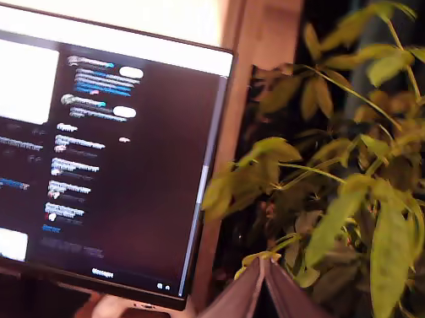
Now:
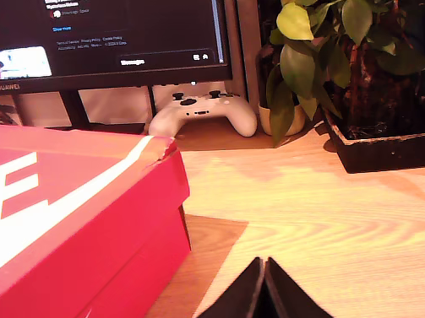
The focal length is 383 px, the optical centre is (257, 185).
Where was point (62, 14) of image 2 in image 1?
[56, 218]
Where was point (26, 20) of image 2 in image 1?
[22, 211]
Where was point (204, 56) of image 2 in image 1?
[167, 287]
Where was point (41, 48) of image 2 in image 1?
[25, 235]
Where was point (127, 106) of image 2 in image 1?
hidden
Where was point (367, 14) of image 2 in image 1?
hidden
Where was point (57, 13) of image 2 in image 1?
[53, 216]
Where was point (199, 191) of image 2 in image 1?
out of view
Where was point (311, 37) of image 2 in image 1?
hidden
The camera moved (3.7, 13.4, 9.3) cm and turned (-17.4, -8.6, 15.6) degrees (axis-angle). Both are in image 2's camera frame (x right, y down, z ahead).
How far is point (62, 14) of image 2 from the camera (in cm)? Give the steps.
Same point in image 1: (56, 218)
Lens distortion: small
With the camera's turn undone = (56, 218) rotated by (17.4, 8.6, -15.6) degrees = (124, 146)
Disparity in y = 146 - 14 = 132 px
Pixels from centre = 146 - 185 = -39 px
Depth = (focal length * move down - pixels from centre * move ahead) / disparity = (383 * 13.4 - (-39) * 9.3) / 132 = (5132.2 - (-362.7)) / 132 = 5494.9 / 132 = 41.6 cm
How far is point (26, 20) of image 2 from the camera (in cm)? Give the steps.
Same point in image 1: (22, 211)
Lens distortion: small
With the camera's turn undone = (22, 211) rotated by (17.4, 8.6, -15.6) degrees = (93, 148)
Disparity in y = 148 - 20 = 128 px
Pixels from centre = 148 - 185 = -37 px
Depth = (focal length * move down - pixels from centre * move ahead) / disparity = (383 * 13.4 - (-37) * 9.3) / 128 = (5132.2 - (-344.1)) / 128 = 5476.3 / 128 = 42.8 cm
